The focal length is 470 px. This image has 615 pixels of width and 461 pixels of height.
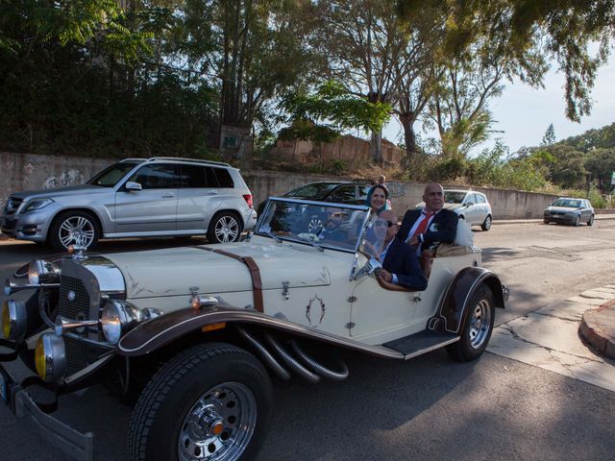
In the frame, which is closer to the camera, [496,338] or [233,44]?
[496,338]

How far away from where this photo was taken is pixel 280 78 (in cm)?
1591

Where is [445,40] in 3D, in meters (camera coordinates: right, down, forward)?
(4.24, -5.84, 14.40)

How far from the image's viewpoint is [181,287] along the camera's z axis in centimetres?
282

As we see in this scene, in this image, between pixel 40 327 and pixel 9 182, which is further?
pixel 9 182

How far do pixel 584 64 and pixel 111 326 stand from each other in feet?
50.3

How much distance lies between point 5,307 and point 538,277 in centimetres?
894

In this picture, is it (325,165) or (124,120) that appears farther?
(325,165)

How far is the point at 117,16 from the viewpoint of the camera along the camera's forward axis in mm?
11383

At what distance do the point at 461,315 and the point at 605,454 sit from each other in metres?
1.45

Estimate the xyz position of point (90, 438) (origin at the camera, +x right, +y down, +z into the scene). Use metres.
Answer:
(-0.94, 0.90, 2.03)

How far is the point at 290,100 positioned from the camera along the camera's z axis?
16.1 metres

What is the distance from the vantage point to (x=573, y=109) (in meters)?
14.5

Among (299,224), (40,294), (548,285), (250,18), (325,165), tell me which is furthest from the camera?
(325,165)

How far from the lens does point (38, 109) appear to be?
39.4ft

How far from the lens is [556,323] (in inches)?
237

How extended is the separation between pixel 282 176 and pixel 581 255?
31.6ft

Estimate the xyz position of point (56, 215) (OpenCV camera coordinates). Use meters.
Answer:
(-4.37, -0.26, 8.14)

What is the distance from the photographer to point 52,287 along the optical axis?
320 centimetres

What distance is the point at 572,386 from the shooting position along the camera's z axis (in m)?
4.14

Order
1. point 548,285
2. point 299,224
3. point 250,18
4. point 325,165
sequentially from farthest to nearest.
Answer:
point 325,165, point 250,18, point 548,285, point 299,224

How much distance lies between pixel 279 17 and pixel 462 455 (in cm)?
1554
